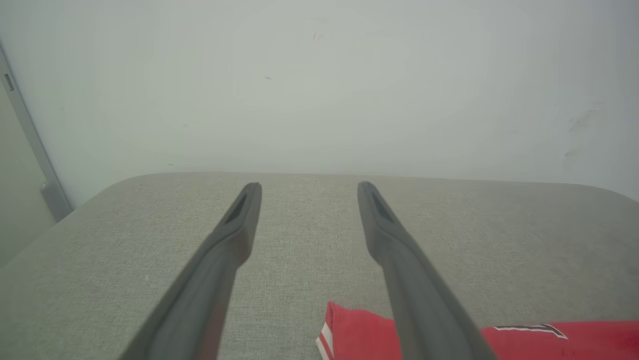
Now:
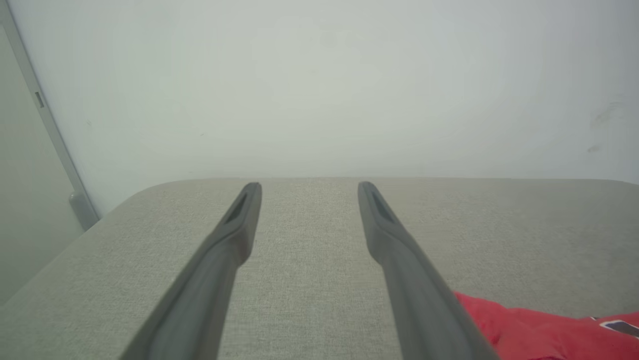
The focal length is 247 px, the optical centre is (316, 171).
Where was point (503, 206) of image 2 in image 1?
[482, 208]
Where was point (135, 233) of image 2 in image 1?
[108, 228]
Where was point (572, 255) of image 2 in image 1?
[546, 258]
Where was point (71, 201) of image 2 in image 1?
[42, 190]
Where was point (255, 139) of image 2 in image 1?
[239, 133]
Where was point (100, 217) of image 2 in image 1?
[73, 208]
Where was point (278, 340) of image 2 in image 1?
[255, 341]
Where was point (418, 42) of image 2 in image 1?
[407, 42]
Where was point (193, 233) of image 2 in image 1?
[170, 228]
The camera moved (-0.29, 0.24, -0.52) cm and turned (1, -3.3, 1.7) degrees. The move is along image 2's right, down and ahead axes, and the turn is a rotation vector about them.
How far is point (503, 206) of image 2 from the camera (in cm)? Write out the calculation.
Match in image 1: (482, 208)
Lens distortion: small
With the camera's turn undone = (482, 208) rotated by (-1, 3.3, -1.7) degrees = (505, 209)
Shift in y = 209 - 206 = 3 px, too small to triangulate
Depth ≈ 38.6 cm
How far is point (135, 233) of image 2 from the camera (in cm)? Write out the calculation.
Match in image 1: (108, 228)
Lens distortion: small
With the camera's turn undone = (108, 228) rotated by (-1, 3.3, -1.7) degrees = (132, 236)
Shift in x = 132 - 135 = -3 px, too small to triangulate
Depth ≈ 35.1 cm
